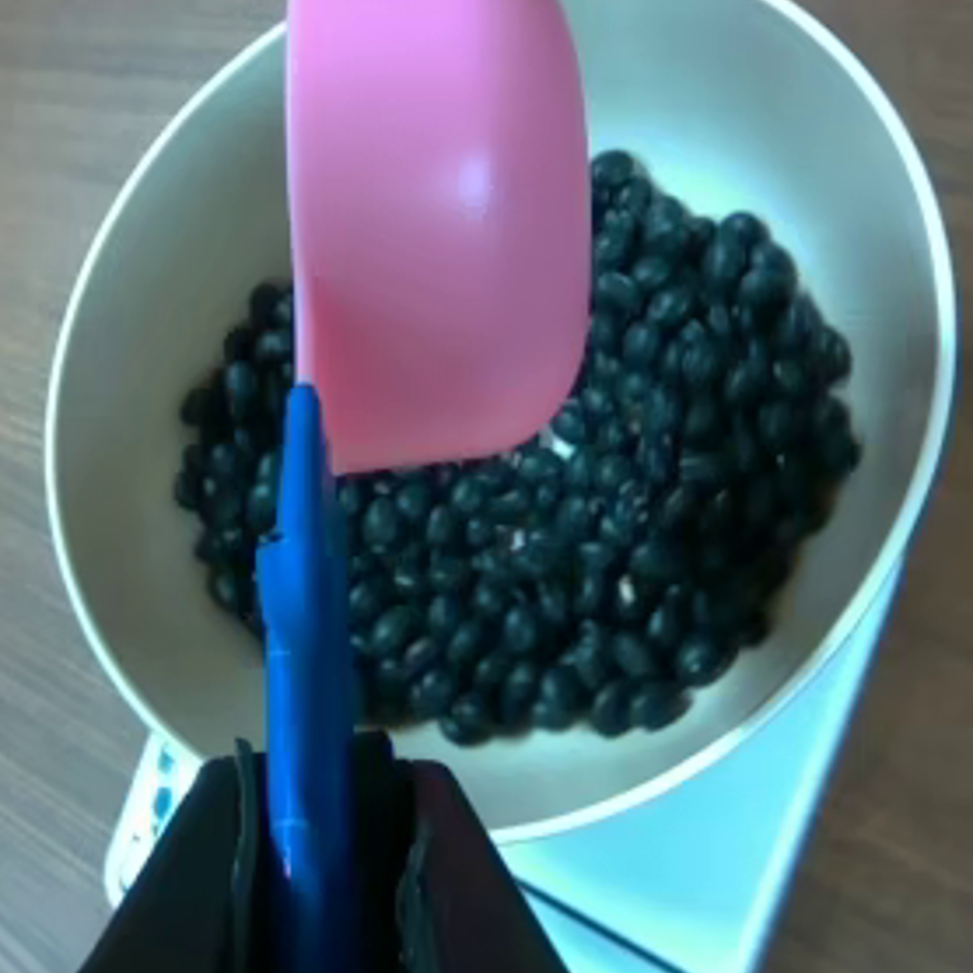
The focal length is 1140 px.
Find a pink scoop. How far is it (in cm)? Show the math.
Position in the image: (435, 110)
Opposite edges: (292, 199), (586, 186)
Size in pixels = √((586 - 292)² + (199 - 186)²) = 294 px
Physical size ≈ 3.4 cm
Depth = focal length · physical size / size in pixels = 1140 · 3.4 / 294 = 13.2 cm
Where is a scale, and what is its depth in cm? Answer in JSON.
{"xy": [652, 887], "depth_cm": 22.9}
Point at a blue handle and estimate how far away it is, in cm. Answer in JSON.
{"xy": [302, 554], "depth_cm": 9.3}
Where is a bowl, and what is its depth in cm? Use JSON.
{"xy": [733, 92], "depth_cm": 21.4}
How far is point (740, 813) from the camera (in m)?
0.23
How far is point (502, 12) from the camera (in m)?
0.13
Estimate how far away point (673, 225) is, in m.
0.24
